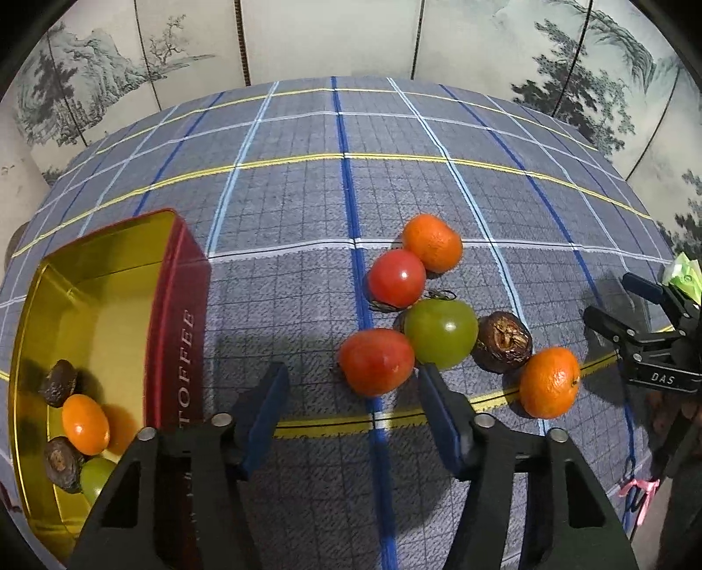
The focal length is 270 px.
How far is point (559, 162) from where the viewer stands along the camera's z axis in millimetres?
278

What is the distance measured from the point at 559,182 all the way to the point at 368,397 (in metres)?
0.34

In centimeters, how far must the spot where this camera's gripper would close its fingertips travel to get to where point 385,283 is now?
4.5

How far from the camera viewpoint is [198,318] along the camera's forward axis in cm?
13.6

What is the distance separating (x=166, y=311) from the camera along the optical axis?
101 millimetres

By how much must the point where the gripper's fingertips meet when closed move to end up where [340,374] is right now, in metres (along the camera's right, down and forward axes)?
(-0.006, 0.005, 0.003)

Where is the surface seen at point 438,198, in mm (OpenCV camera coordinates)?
(71, -80, 202)

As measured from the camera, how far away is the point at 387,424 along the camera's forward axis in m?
0.12

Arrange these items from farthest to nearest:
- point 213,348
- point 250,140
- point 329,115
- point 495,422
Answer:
point 329,115 > point 250,140 > point 213,348 > point 495,422

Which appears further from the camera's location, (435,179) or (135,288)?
(435,179)

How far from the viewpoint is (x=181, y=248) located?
12.1cm

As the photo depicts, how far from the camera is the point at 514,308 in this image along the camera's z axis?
6.15 inches

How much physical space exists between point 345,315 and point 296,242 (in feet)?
0.20

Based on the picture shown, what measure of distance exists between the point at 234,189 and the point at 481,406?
0.788 feet

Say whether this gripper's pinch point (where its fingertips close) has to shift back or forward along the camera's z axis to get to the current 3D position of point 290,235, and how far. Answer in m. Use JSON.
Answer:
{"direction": "forward", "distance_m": 0.047}

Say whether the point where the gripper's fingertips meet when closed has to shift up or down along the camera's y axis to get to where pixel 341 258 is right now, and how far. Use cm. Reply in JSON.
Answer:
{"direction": "up", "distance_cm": 5.9}

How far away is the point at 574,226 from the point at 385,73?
726mm

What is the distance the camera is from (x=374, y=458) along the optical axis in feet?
0.37

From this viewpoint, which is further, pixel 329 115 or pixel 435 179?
pixel 329 115

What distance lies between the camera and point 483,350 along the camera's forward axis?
0.13 meters

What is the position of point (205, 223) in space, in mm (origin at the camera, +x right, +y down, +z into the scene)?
(-114, -57, 183)

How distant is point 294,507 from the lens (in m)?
0.10

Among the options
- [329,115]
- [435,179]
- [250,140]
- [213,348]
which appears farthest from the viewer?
[329,115]

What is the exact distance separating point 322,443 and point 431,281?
113 mm

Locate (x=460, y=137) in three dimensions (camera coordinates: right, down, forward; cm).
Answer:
(13.0, -19.1, 26.4)

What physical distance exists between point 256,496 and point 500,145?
41.4 centimetres
